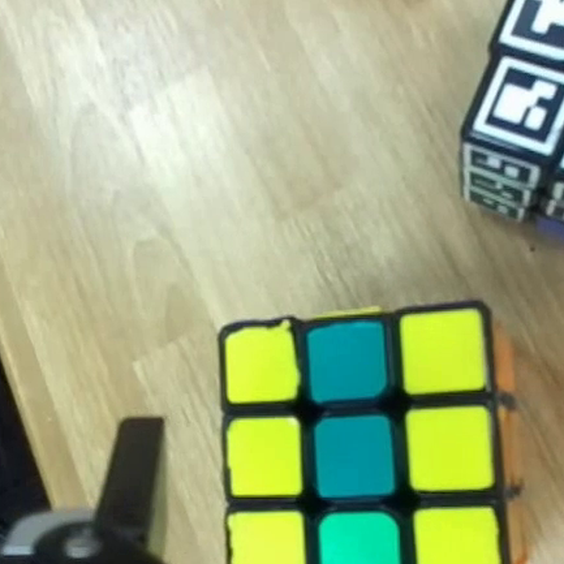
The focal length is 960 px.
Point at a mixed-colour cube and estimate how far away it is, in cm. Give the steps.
Pixel: (373, 472)
Edge pixels: (224, 459), (513, 448)
Size in pixels = √((513 − 224)² + (459 − 448)²) = 289 px
Actual size ≈ 5.4 cm
Distance from the camera = focal length × actual size / size in pixels = 960 × 5.4 / 289 = 17.9 cm
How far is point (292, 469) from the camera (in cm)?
18.0
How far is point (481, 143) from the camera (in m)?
0.174
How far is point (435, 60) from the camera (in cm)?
23.9
